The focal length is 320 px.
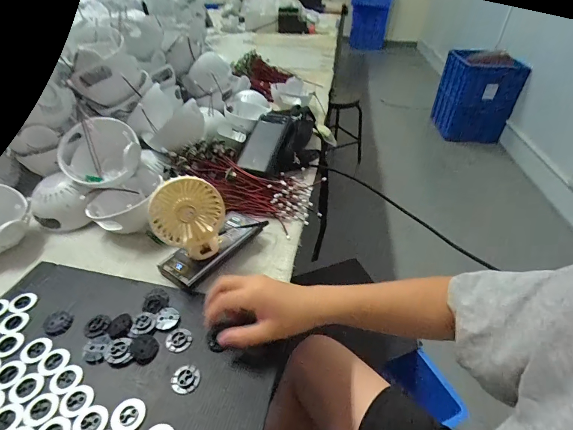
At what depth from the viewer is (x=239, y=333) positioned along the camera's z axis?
1.071ft

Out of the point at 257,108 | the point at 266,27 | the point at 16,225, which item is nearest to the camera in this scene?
the point at 16,225

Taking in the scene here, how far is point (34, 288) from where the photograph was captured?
16.12 inches

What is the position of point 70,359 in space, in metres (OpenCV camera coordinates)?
(-0.230, 0.154, 0.338)

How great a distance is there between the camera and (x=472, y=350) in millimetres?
324

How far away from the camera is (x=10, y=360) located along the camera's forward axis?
0.335 metres

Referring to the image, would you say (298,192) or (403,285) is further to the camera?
(298,192)

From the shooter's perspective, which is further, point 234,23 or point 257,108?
point 234,23

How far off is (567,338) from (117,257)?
508 mm

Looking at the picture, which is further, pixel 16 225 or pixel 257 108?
pixel 257 108

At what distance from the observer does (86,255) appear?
0.461 meters

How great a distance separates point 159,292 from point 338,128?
6.655ft

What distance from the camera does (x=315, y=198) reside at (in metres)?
0.914

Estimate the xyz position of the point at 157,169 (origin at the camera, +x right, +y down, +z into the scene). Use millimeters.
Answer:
(-219, -77, 537)

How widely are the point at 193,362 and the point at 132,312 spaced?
103 mm

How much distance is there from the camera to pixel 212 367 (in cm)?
33.7

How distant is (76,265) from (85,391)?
196 millimetres

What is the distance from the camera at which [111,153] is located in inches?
21.43

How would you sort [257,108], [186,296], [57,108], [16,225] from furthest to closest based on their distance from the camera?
[257,108] > [57,108] > [16,225] > [186,296]

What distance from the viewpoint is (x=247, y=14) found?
226.5 cm

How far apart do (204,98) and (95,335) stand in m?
0.570

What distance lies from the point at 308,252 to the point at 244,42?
1.143m

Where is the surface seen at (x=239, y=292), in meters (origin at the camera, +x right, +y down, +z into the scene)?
(-0.049, 0.081, 0.331)
